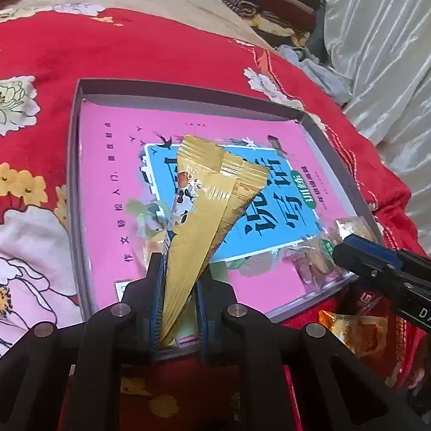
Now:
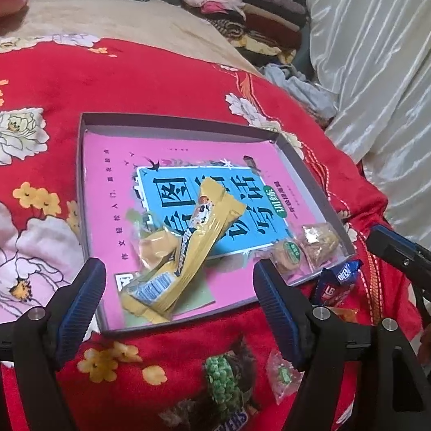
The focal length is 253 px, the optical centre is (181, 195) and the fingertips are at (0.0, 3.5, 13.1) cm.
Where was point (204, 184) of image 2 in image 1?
[225, 165]
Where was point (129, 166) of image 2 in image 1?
[135, 142]
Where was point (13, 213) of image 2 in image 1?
out of view
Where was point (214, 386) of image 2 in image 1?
[239, 425]
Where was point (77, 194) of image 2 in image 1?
[68, 177]
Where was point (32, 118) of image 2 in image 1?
[20, 87]
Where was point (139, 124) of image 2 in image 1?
[148, 94]
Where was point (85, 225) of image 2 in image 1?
[78, 216]
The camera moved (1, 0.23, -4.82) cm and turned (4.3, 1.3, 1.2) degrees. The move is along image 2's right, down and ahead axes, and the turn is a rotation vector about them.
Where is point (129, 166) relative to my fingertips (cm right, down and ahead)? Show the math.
In image 1: (135, 142)
Lens distortion: small
Corrected for the turn = (135, 142) rotated by (-4.3, -1.3, -1.2) degrees = (129, 162)
Shift in y = 162 - 166 = -4 px, too small to triangulate
Depth ≈ 26.7 cm
Right of the camera ≈ -5.6 cm
Down from the camera ≈ -3.2 cm
Offset = (right, down, depth) - fingertips = (-5.6, -3.2, 26.7) - (0.0, 3.5, 13.1) = (-5.6, -6.7, 13.6) cm
Between the fingers? no
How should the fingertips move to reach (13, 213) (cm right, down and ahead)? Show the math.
In image 1: out of view, so can't triangulate
Depth ≈ 17.0 cm
Right of the camera ≈ -13.4 cm
Down from the camera ≈ 1.4 cm
Offset = (right, down, depth) - fingertips = (-13.4, 1.4, 17.0) - (0.0, 3.5, 13.1) = (-13.4, -2.1, 3.9) cm
Between the fingers? no
